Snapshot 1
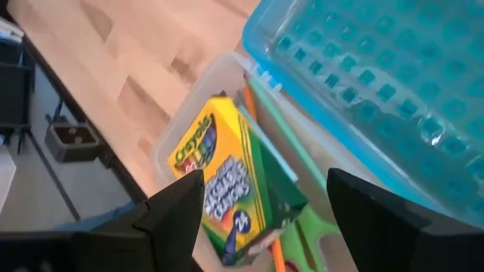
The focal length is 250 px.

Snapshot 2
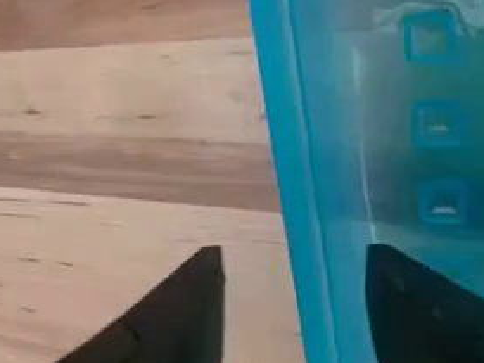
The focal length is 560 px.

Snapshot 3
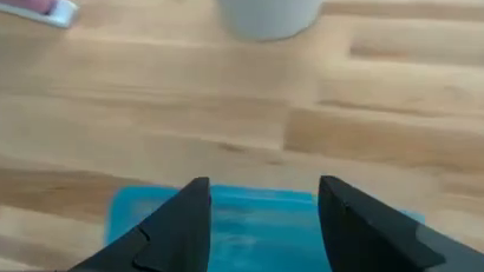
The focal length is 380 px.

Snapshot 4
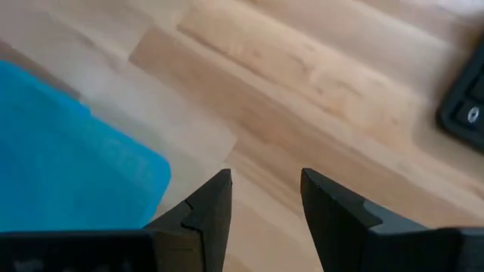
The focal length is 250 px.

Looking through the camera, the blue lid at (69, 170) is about 19.7 cm away.
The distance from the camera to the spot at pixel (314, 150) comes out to 17.9 cm.
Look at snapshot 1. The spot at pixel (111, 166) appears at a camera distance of 32.4 cm.
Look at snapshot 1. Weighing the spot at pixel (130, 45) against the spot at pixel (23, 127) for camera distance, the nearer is the spot at pixel (130, 45).
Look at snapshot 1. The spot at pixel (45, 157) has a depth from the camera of 204.2 cm.
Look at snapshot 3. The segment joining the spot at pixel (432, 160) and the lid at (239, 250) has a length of 16.2 cm.
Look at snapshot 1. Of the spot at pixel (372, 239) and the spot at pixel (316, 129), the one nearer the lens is the spot at pixel (372, 239).
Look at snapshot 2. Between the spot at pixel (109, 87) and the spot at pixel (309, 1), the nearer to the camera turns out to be the spot at pixel (309, 1).
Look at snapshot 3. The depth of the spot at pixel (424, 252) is 6.4 cm.
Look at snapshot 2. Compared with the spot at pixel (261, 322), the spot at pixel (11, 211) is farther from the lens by 3.6 cm.
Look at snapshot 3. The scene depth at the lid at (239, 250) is 29.6 cm.
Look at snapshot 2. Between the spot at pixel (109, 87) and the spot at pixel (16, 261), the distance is 7.3 cm.
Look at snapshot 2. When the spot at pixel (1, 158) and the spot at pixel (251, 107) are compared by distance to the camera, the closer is the spot at pixel (251, 107).
